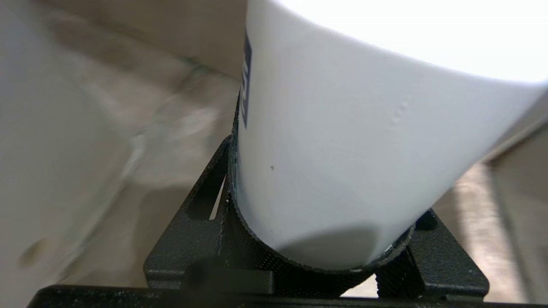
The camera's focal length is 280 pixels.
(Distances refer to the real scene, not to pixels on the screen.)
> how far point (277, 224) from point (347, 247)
Estimated: 0.018m.
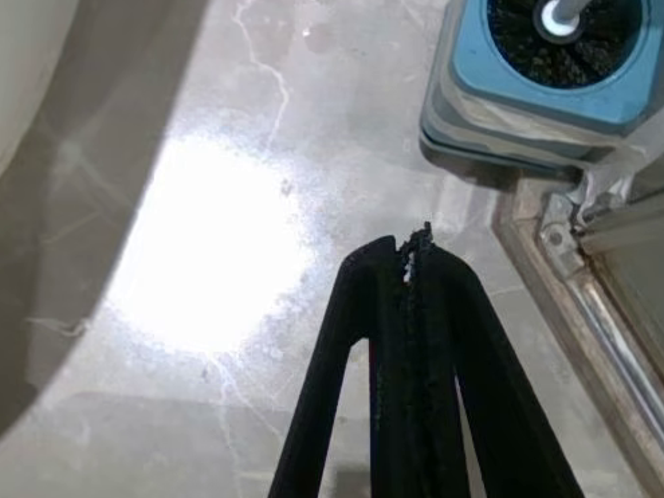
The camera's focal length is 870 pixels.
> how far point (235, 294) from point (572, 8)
Estimated: 0.283m.
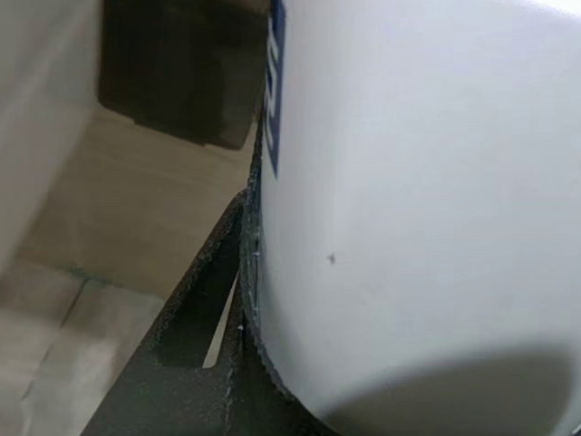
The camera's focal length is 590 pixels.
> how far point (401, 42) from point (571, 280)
Estimated: 0.025m.
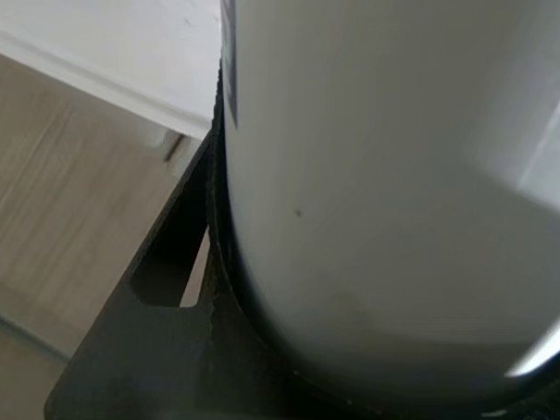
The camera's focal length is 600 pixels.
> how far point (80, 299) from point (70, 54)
Estimated: 0.409m.
